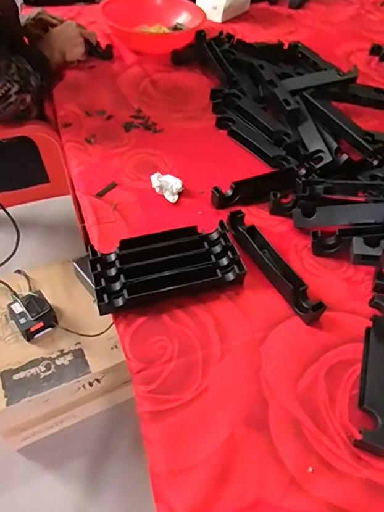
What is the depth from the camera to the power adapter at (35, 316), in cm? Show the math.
Opposite edges: (14, 297), (37, 337)
Real span across the view ≈ 9.5 cm
Apparent span = √((37 − 14)² + (337 − 297)²) = 46 px
Focal length ≈ 390 px
Distance from the camera = focal length × real span / apparent span = 390 × 9.5 / 46 = 80.5 cm
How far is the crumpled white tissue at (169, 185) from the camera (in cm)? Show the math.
Opposite edges: (150, 176), (181, 192)
Real span across the view ≈ 5.7 cm
Apparent span = √((181 − 150)² + (192 − 176)²) = 35 px
Distance from the camera = focal length × real span / apparent span = 390 × 5.7 / 35 = 63.5 cm
